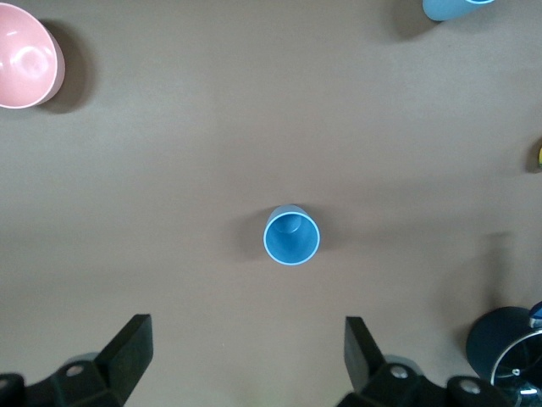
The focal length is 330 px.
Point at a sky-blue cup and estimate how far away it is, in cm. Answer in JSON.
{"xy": [290, 233], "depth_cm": 55.6}
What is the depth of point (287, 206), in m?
0.542
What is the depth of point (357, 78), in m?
0.510
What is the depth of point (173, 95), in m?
0.511
